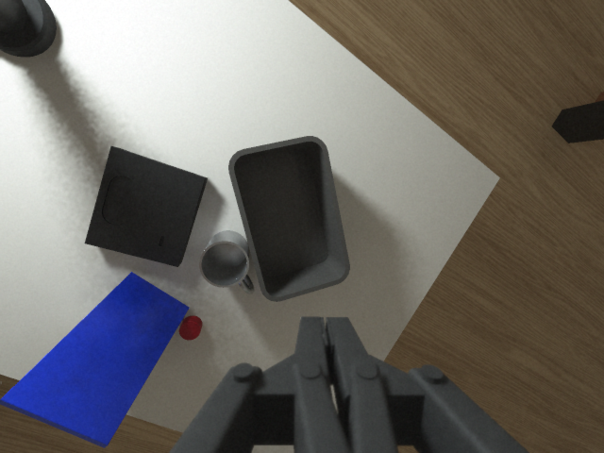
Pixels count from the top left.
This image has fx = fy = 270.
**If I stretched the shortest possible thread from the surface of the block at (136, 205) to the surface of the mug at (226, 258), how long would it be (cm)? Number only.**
3.1

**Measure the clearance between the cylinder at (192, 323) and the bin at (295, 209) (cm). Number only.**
12.6

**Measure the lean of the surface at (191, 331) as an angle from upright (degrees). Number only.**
90

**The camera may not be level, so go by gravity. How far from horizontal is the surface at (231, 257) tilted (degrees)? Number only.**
0

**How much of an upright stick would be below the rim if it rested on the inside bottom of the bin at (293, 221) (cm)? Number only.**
8.6

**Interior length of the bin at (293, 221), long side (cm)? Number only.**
20.3

